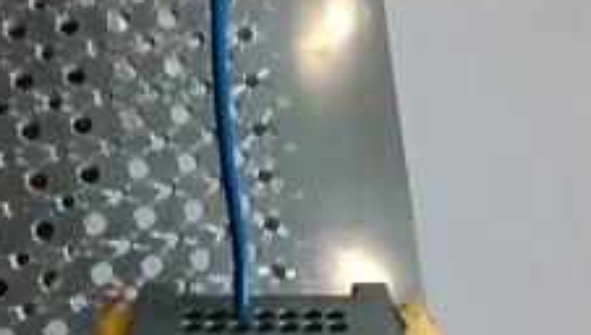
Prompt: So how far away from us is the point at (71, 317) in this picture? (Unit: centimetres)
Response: Close to 29.9 centimetres.

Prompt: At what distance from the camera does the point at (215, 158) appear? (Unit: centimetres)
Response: Looks like 31.8 centimetres.

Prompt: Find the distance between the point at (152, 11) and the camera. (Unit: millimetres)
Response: Maybe 320 millimetres.

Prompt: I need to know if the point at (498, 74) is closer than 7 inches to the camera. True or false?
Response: False

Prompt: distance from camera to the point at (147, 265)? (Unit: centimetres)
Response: Around 30.8 centimetres.

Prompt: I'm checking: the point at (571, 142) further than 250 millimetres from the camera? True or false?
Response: True

